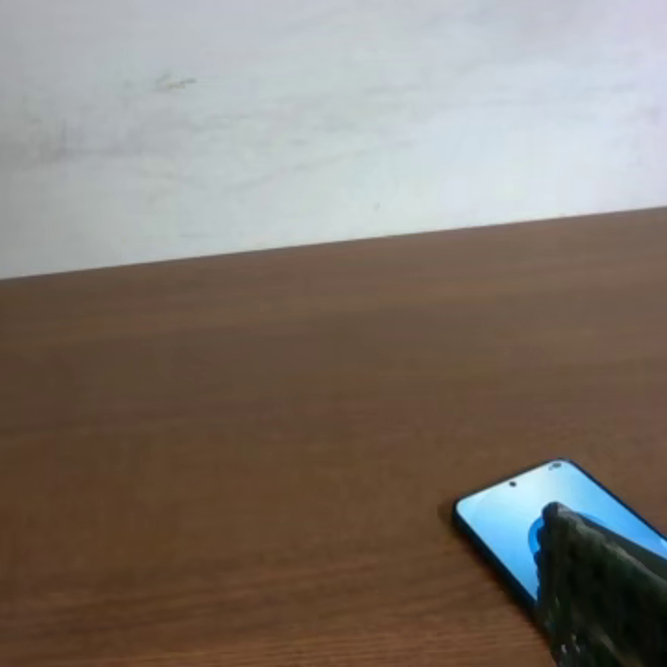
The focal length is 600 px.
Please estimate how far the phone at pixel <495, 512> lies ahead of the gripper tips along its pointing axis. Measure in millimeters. 155 millimeters
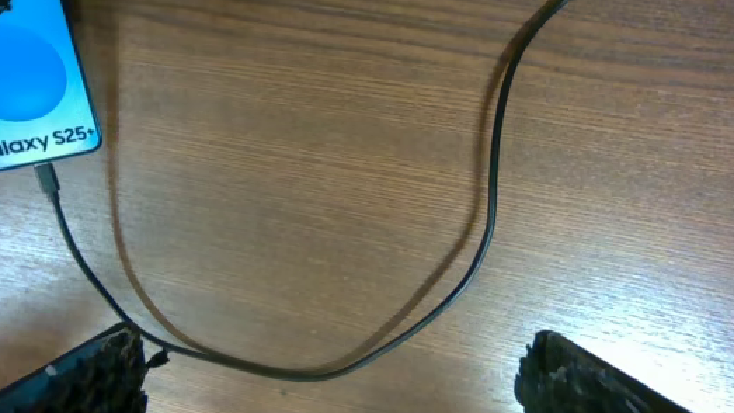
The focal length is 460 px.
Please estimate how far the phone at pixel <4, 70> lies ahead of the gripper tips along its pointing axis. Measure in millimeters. 199 millimeters
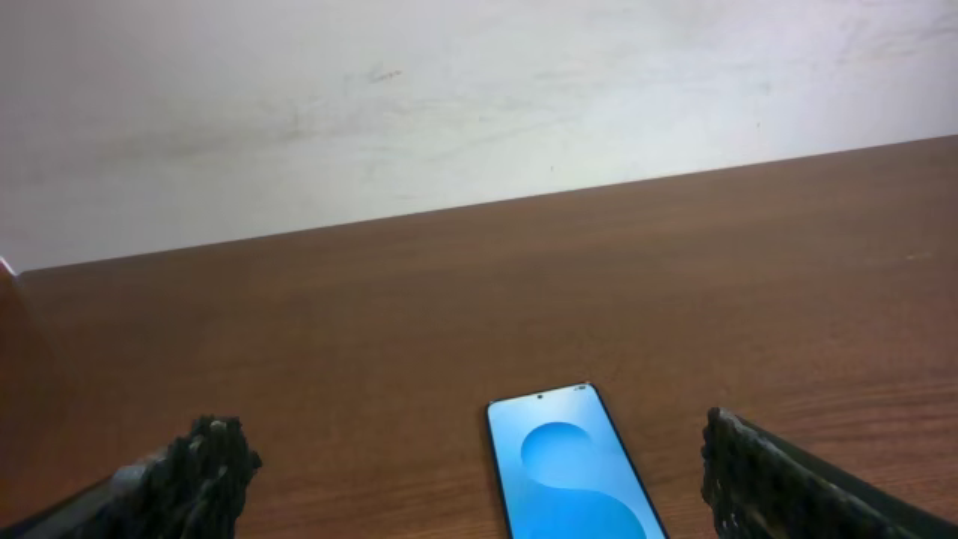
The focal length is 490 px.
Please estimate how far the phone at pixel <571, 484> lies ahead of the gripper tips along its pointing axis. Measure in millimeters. 116 millimeters
